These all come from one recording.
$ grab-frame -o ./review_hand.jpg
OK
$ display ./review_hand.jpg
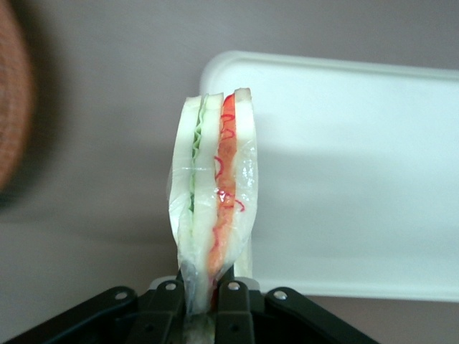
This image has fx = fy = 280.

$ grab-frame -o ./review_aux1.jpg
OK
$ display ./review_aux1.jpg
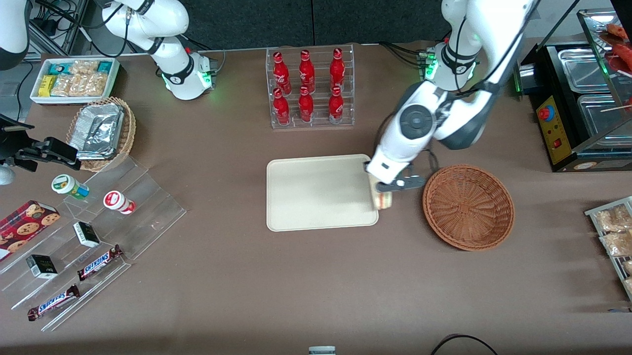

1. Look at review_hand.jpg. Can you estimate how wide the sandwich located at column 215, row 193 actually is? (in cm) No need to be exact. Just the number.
5
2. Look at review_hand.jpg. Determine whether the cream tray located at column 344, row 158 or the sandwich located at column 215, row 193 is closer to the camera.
sandwich
